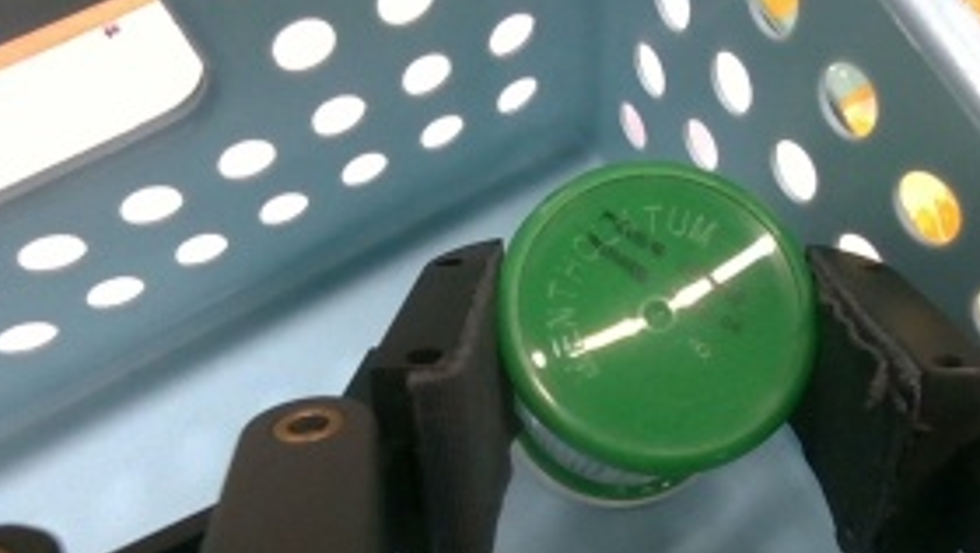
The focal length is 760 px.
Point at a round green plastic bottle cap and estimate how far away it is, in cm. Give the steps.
Pixel: (656, 281)
Endpoints: (621, 164), (692, 475)
Apparent size = √((692 − 621)² + (475 − 164)²) = 319 px
Actual size ≈ 3.7 cm
Depth = focal length × actual size / apparent size = 760 × 3.7 / 319 = 8.8 cm
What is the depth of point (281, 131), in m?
0.111
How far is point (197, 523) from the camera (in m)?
0.073
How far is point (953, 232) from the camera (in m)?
0.082
